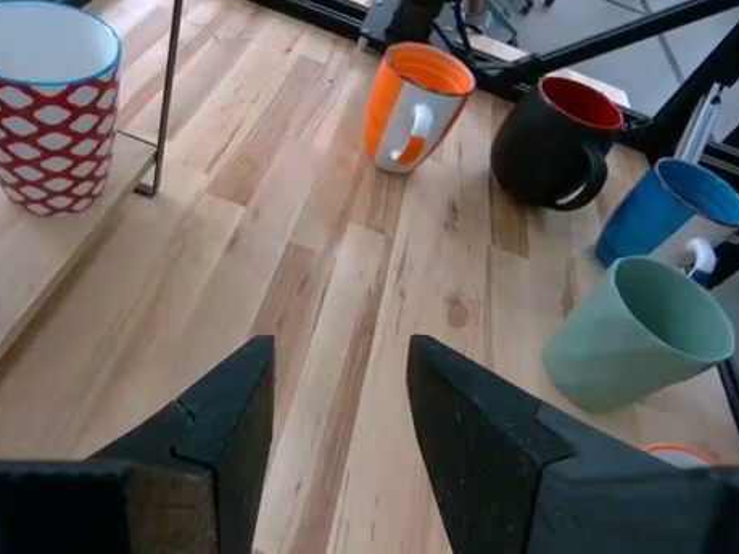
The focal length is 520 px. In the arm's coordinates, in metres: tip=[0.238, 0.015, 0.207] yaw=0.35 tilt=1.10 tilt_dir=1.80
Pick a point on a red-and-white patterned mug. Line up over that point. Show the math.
Red-and-white patterned mug: at (37, 105)
Where the gripper would land: below the image
Offset right in the image ≈ -0.130 m
Offset up in the image ≈ 0.177 m
Image right, in the arm's axes = (cos(yaw), sin(yaw)) = (cos(0.35), sin(0.35)) = (0.939, 0.343)
Image up, in the arm's axes = (-sin(yaw), cos(yaw)) = (-0.343, 0.939)
Move = offset right * image right + offset up * image up = -0.130 * (0.939, 0.343) + 0.177 * (-0.343, 0.939) = (-0.183, 0.122) m
Target = tip + move = (0.238, 0.015) + (-0.183, 0.122) = (0.055, 0.137) m
Distance to move = sqrt((-0.183)^2 + 0.122^2) = 0.220 m
Lined up already (within 0.02 m)? 0.220 >= 0.02, so no
